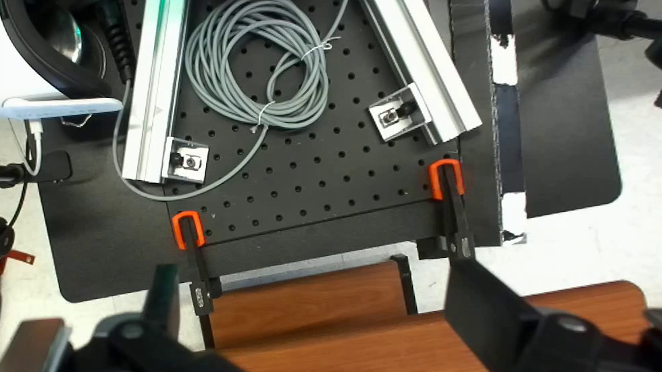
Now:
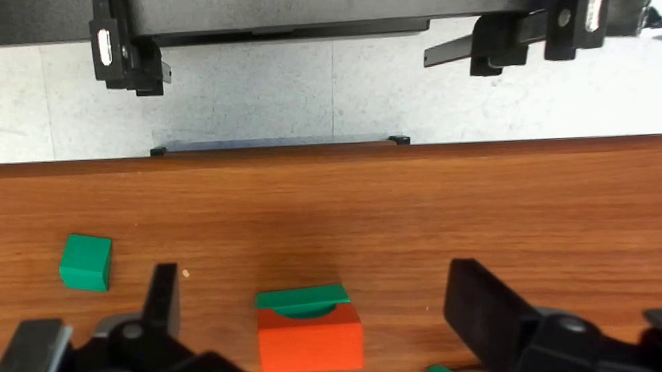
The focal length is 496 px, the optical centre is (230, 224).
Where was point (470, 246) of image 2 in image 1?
out of view
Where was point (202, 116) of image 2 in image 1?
hidden
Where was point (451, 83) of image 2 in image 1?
hidden
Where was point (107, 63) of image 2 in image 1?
[200, 305]
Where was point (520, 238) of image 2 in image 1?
[467, 371]
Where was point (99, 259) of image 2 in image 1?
out of view
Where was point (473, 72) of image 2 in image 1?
[420, 258]
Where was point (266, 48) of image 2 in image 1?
hidden
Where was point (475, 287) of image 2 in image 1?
on the gripper
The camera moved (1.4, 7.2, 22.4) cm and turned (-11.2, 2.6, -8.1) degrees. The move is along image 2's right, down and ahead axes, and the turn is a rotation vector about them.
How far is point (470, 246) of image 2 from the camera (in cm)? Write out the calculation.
Match in image 1: out of view, so can't triangulate
Estimated depth: about 33.7 cm
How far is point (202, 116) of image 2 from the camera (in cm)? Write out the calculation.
Match in image 1: hidden, so can't triangulate
Estimated depth: about 111.1 cm
